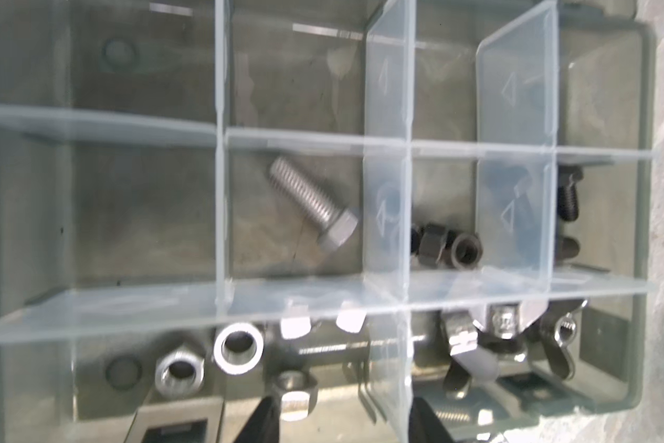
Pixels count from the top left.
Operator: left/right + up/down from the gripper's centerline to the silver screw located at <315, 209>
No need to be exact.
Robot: left: 11mm, up: 7mm
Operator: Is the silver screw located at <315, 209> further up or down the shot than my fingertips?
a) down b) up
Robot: b
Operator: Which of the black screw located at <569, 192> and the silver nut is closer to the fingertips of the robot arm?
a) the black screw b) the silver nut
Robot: b
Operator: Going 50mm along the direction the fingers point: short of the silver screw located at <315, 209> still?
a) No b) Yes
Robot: b
